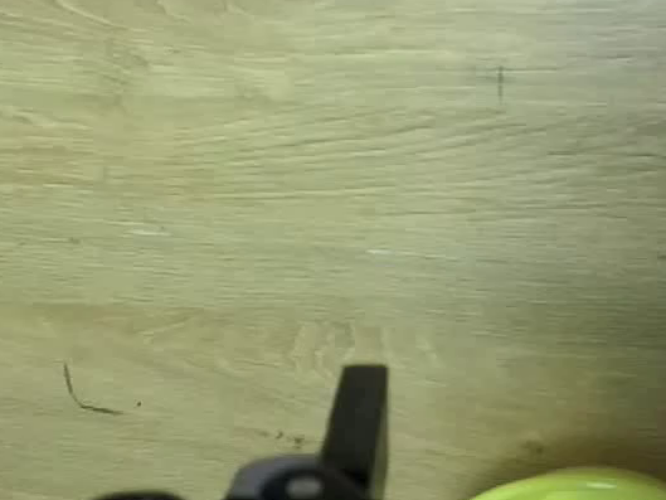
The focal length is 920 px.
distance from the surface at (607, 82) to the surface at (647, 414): 153 millimeters
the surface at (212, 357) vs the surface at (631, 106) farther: the surface at (212, 357)
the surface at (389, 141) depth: 402 millimeters
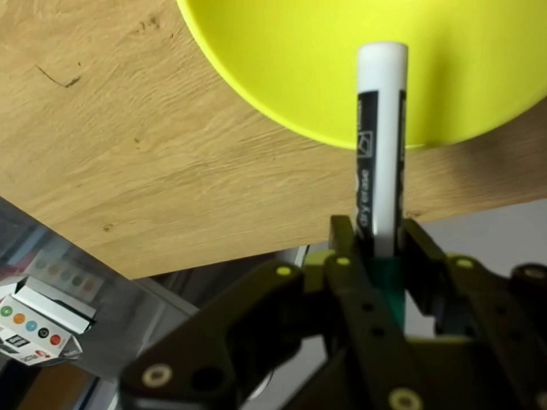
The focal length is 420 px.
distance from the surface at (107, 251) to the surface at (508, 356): 609 millimeters
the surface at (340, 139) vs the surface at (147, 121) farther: the surface at (147, 121)
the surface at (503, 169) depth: 303 millimeters
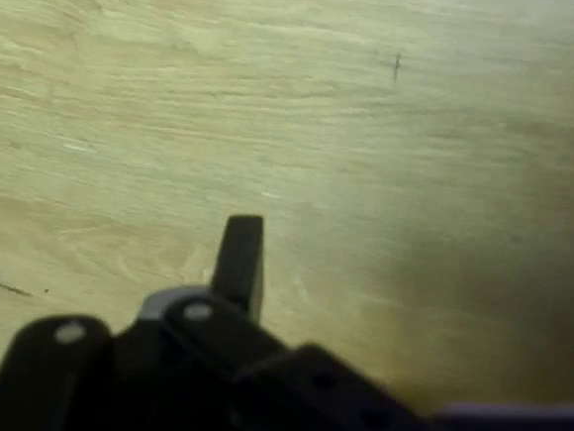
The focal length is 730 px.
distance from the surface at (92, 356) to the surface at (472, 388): 319 millimeters
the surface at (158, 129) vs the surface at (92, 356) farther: the surface at (158, 129)
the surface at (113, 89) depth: 395 millimeters
